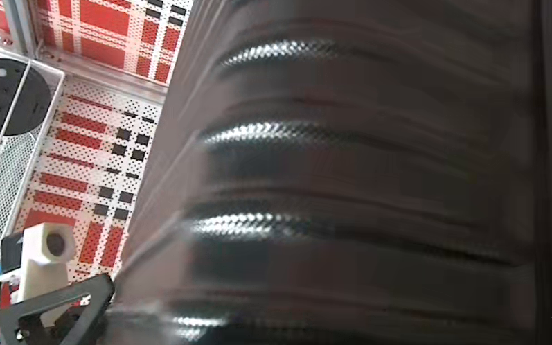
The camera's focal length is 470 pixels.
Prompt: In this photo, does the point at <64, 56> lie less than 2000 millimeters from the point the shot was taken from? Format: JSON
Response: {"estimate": true}

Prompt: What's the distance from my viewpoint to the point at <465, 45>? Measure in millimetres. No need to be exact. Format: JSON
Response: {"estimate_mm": 111}

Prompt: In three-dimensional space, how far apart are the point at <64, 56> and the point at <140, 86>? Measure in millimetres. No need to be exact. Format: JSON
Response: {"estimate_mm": 134}

